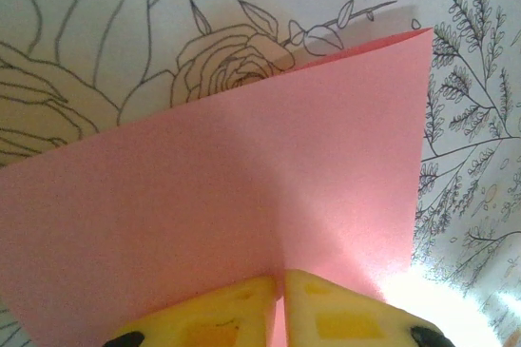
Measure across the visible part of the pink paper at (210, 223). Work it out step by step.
Real size ~ 10.0 cm
Endpoints: (1, 293), (419, 154)
Apparent size = sqrt((419 - 1)**2 + (293 - 154)**2) = 441 px
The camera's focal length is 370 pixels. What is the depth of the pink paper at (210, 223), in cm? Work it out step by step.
Distance from the camera = focal length * real size / apparent size = 370 * 10.0 / 441 = 8.4 cm
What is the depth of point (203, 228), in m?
0.073
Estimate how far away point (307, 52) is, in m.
0.075
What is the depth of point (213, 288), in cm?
8.0
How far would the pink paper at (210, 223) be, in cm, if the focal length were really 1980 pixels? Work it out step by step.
Distance from the camera = focal length * real size / apparent size = 1980 * 10.0 / 441 = 44.9 cm
